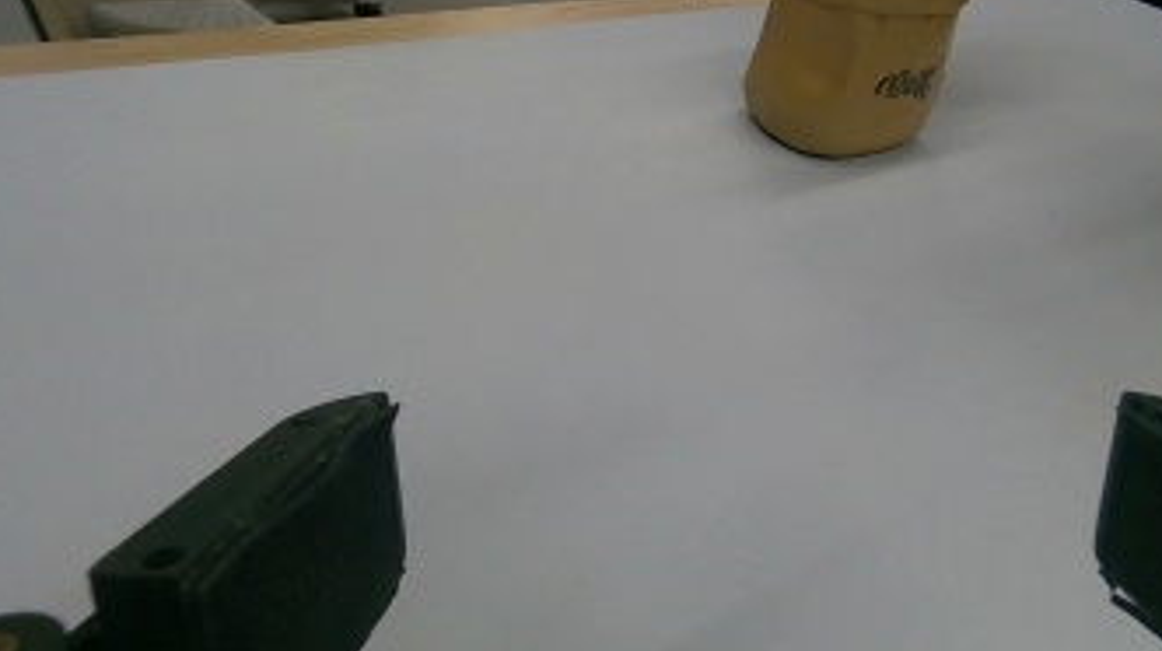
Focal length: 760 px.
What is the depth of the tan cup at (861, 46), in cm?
31.3
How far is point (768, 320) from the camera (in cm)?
23.4
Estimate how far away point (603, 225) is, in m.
0.265
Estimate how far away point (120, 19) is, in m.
1.470
